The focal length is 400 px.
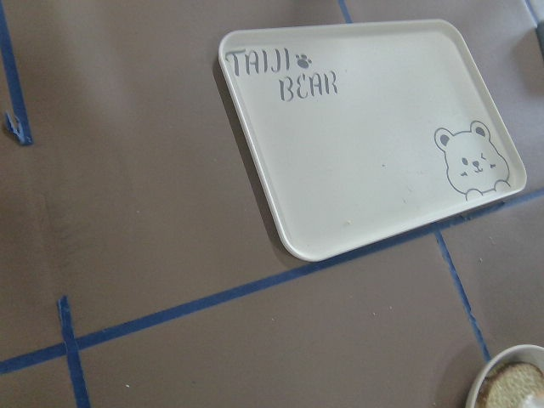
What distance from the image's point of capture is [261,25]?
0.472 metres

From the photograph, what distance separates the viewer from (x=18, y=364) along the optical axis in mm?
299

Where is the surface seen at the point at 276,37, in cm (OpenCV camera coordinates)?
(0.5, -20.1, 47.1)

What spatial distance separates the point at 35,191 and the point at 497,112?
0.579m

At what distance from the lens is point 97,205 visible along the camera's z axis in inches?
13.83

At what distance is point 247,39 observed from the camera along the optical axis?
1.489ft

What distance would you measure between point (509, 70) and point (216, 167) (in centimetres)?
50.6

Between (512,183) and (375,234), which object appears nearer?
(375,234)

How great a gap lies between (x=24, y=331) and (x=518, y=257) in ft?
1.795

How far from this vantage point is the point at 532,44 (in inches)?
25.80

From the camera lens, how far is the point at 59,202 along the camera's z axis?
0.341m

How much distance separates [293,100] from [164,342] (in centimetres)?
29.0

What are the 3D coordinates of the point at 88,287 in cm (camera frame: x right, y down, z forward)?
(-15.3, 6.8, 33.0)

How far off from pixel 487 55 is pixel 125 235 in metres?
0.586

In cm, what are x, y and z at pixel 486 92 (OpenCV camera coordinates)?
(30.6, -16.3, 56.4)

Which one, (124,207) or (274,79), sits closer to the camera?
(124,207)

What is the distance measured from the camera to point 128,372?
1.057ft

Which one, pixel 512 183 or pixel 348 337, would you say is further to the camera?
pixel 512 183

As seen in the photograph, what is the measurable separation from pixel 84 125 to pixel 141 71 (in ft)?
0.269

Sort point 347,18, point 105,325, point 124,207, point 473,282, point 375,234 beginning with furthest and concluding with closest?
point 347,18, point 473,282, point 375,234, point 124,207, point 105,325

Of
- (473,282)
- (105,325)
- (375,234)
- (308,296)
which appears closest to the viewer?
(105,325)

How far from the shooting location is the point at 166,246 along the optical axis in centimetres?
36.1

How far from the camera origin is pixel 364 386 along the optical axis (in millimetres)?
387
